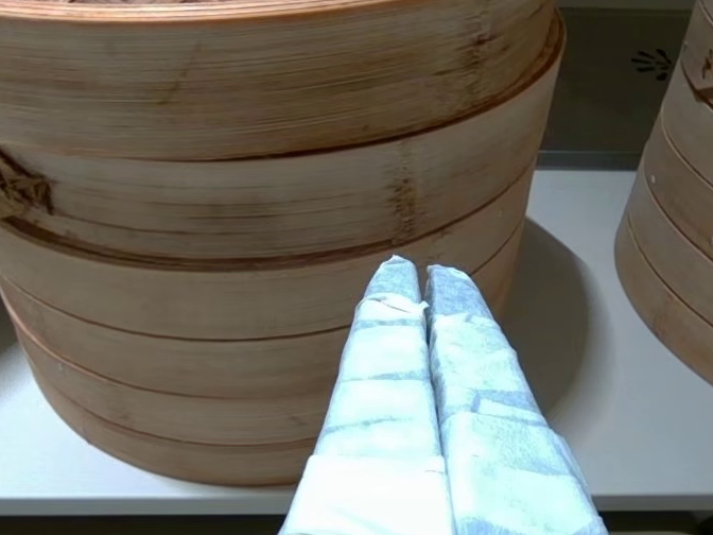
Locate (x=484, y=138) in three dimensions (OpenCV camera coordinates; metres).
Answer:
(0.043, -0.043, 0.238)

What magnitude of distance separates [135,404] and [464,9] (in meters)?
0.191

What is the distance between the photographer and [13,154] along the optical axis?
214 millimetres

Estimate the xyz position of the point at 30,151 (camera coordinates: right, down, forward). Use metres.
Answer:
(-0.097, -0.034, 0.208)

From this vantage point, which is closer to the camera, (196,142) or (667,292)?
(196,142)

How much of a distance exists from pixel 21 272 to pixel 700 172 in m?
0.294

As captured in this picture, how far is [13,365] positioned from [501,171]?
0.259 meters

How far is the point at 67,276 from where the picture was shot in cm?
23.9

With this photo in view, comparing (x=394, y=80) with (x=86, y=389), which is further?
(x=86, y=389)

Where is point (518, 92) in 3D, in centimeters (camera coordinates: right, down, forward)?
(5.5, -5.9, 24.0)

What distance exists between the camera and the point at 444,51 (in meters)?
0.208

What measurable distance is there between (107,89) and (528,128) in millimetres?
150

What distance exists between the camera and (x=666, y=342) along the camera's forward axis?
36.3 centimetres

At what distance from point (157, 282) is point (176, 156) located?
0.050 m

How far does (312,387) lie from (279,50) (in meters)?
0.135

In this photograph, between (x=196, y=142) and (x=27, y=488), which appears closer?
(x=196, y=142)

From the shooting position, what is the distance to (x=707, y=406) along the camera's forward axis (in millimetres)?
336

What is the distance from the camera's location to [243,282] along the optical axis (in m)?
0.233

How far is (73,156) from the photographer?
20.7cm

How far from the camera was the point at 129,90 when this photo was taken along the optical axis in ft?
0.616

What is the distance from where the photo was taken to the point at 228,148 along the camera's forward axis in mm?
201
